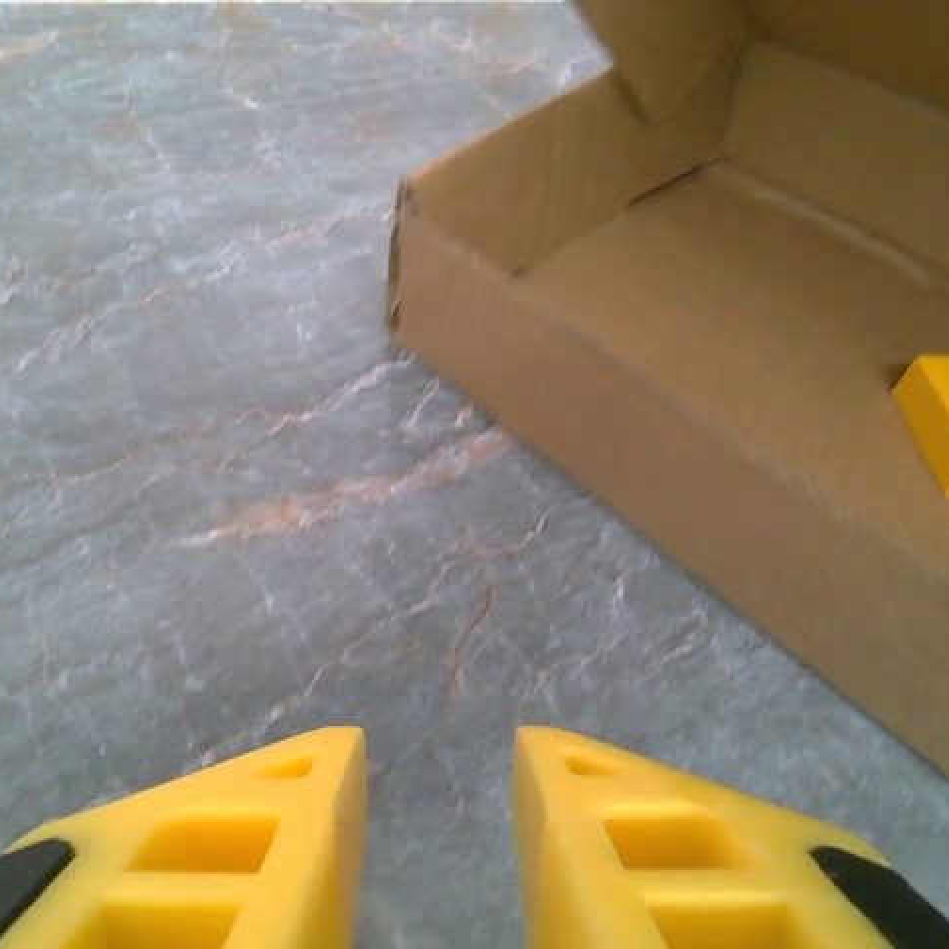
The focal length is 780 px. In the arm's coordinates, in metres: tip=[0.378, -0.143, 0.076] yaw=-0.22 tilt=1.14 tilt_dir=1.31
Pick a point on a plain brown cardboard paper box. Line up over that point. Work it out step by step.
Plain brown cardboard paper box: pixel (696, 505)
Going straight down, the gripper lands at: (412, 883)
Gap right in the image ≈ 0.061 m
Gap up in the image ≈ 0.071 m
Image right, in the arm's axes = (cos(yaw), sin(yaw)) = (cos(-0.22), sin(-0.22)) = (0.976, -0.218)
Image up, in the arm's axes = (-sin(yaw), cos(yaw)) = (0.218, 0.976)
Move = gap right × image right + gap up × image up = 0.061 × (0.976, -0.218) + 0.071 × (0.218, 0.976) = (0.075, 0.056) m
New position = tip + move = (0.378, -0.143) + (0.075, 0.056) = (0.453, -0.087) m
Distance to move = √(0.075² + 0.056²) = 0.094 m
Lined up already (within 0.02 m)? 0.094 ≥ 0.02, so no
